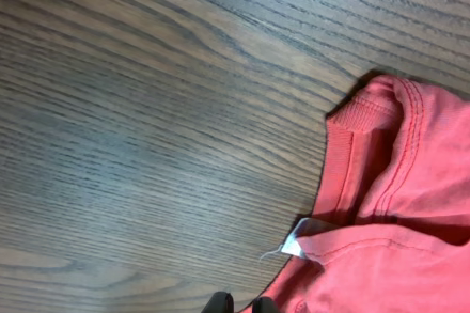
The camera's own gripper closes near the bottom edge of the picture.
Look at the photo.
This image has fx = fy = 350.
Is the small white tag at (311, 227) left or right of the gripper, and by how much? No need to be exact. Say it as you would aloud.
Four centimetres to the right.

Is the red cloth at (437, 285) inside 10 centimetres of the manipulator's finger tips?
No.

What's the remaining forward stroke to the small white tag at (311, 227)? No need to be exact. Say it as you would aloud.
Eleven centimetres.

